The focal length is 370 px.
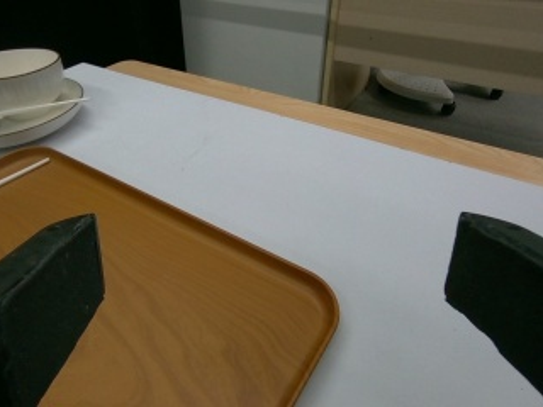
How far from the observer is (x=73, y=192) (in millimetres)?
341

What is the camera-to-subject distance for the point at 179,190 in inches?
13.78

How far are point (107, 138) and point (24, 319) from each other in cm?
41.3

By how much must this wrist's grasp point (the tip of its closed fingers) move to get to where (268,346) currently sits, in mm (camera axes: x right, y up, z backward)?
(-1, -82, -116)

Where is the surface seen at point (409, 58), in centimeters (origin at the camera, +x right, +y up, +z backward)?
(46.8, 49.5, -129.5)

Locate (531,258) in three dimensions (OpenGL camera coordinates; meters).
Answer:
(0.051, -0.011, -0.076)

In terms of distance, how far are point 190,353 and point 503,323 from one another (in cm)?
18.4

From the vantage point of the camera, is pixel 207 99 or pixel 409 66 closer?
pixel 207 99

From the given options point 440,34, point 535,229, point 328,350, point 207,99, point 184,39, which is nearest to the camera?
point 328,350

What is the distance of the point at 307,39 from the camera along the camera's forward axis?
1.41 metres

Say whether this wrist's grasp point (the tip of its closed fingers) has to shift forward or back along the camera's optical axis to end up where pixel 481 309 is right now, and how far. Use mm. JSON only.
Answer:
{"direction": "back", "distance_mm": 24}

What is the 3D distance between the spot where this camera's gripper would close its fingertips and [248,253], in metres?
0.17

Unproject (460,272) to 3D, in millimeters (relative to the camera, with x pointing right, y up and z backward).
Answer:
(46, -17, -94)

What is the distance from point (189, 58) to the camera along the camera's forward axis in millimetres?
1679

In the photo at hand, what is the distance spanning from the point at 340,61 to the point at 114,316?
1462mm

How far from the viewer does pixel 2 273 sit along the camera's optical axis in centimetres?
5.8

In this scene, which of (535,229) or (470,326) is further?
(535,229)

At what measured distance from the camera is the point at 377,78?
1838 mm

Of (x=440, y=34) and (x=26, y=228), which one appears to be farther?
(x=440, y=34)

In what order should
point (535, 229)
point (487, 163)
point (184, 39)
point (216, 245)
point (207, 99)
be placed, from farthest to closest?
point (184, 39), point (207, 99), point (487, 163), point (535, 229), point (216, 245)

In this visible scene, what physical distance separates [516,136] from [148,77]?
1529mm

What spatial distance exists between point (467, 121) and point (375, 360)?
1682 mm

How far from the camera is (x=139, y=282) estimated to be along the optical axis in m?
0.26

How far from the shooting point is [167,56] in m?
1.52

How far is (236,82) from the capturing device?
164.9 centimetres

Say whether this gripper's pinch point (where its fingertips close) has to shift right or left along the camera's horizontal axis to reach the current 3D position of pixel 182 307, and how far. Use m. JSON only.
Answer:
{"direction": "left", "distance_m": 0.060}

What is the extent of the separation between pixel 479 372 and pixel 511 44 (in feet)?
4.03
